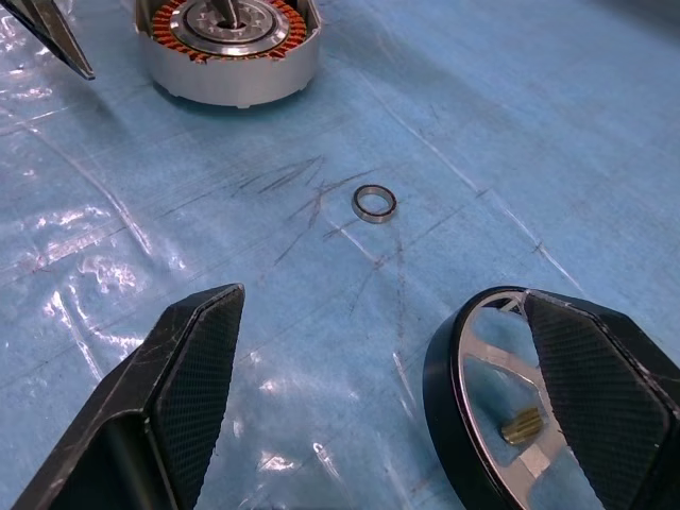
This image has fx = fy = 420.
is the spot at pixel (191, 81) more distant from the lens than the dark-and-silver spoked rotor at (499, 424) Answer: yep
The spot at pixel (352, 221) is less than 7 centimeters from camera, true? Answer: nope
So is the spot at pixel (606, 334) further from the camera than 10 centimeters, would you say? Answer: nope
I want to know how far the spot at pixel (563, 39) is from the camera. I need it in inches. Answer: 12.0 inches
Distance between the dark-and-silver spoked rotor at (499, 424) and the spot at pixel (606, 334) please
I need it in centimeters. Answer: 7.9 centimeters
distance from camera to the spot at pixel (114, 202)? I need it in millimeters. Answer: 172 millimeters
